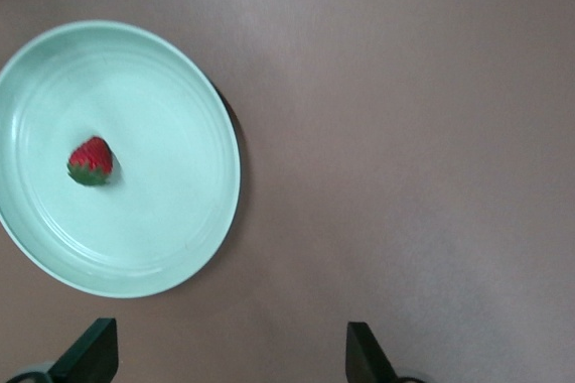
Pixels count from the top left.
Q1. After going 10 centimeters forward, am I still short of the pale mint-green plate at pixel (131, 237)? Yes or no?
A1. yes

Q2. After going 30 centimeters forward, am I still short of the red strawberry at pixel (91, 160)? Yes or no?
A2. no

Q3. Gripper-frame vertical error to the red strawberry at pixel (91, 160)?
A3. For the arm to point straight at the red strawberry at pixel (91, 160), its up/down shift in the tool frame is 77 millimeters up.

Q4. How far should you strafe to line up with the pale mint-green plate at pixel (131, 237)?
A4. For the pale mint-green plate at pixel (131, 237): 90 millimeters to the left.

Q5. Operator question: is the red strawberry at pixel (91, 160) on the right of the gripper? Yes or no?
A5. no

